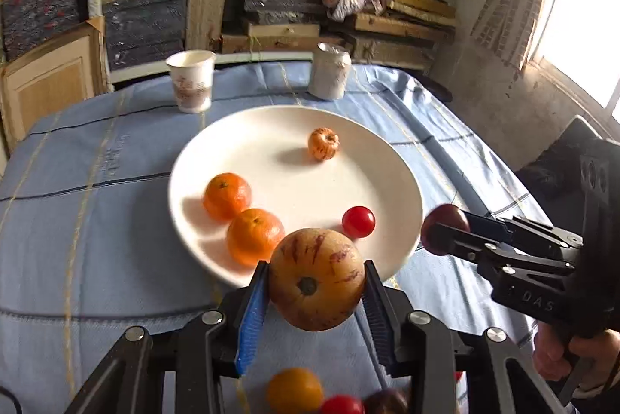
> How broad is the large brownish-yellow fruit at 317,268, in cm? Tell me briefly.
My estimate is 4.0 centimeters.
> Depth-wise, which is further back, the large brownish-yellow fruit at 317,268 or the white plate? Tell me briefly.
That would be the white plate.
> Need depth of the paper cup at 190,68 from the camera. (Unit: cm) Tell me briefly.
That's 30.0 centimeters.
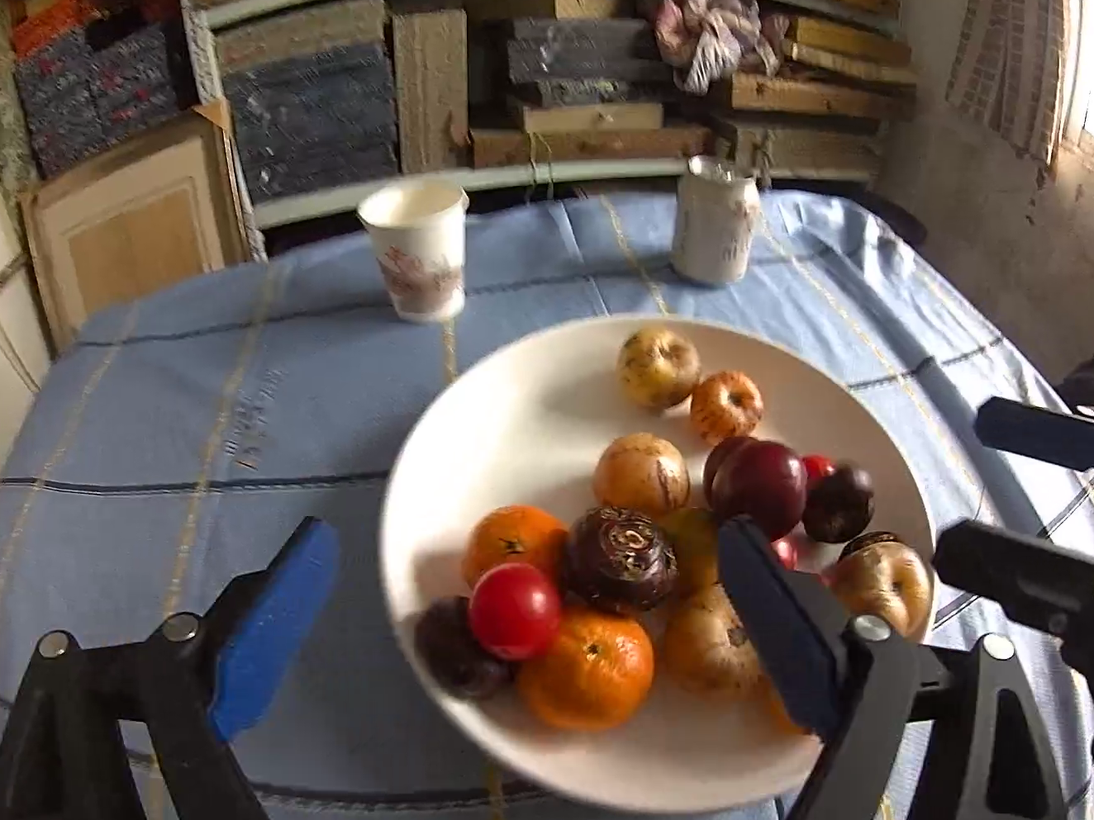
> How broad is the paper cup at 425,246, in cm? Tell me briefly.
My estimate is 6.0 centimeters.
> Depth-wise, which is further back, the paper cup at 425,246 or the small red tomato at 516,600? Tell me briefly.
That would be the paper cup.
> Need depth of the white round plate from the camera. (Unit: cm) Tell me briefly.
That's 26.4 centimeters.
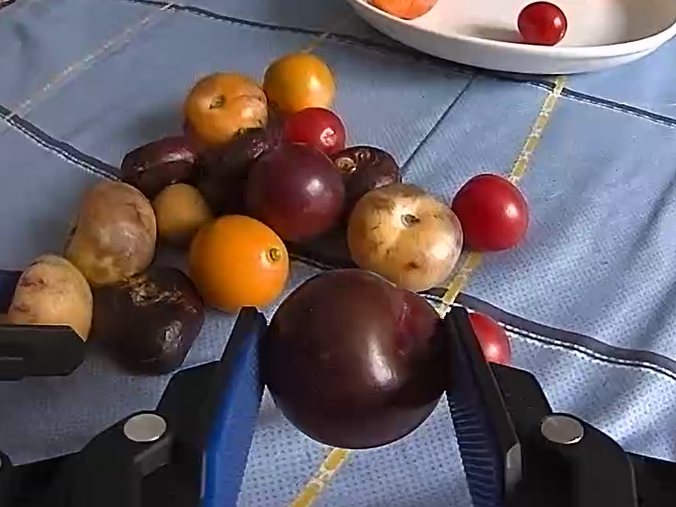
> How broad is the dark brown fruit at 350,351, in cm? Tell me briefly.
My estimate is 3.8 centimeters.
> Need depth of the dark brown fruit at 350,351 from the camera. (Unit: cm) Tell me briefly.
That's 10.3 centimeters.
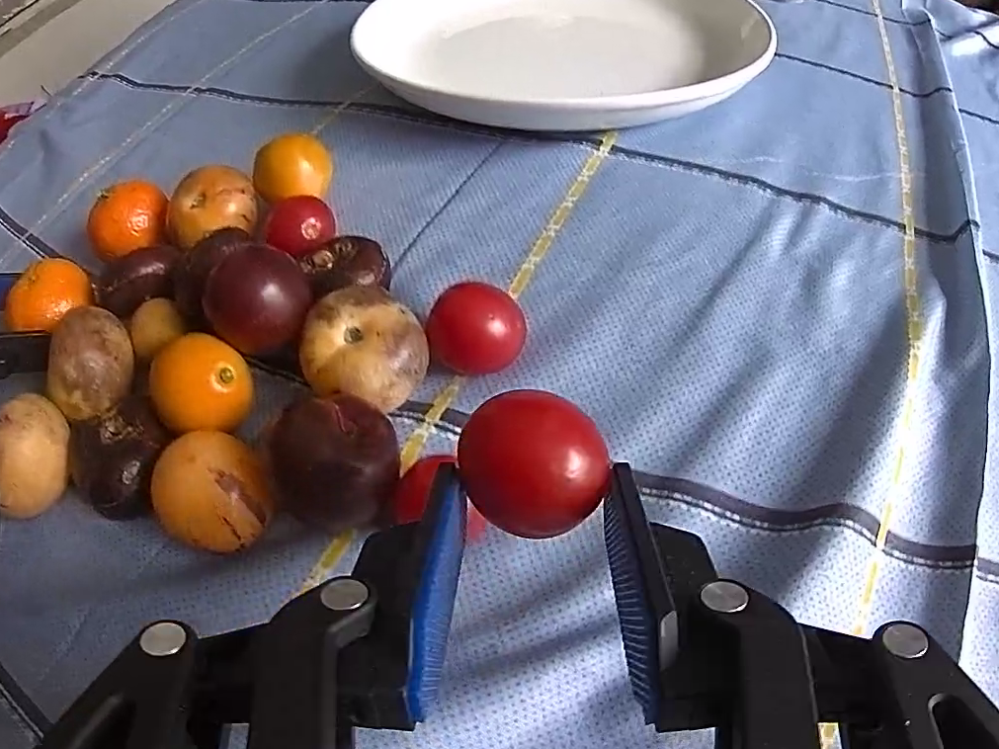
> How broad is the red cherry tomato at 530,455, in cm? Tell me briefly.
My estimate is 3.0 centimeters.
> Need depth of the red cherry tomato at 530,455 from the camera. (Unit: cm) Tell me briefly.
That's 11.3 centimeters.
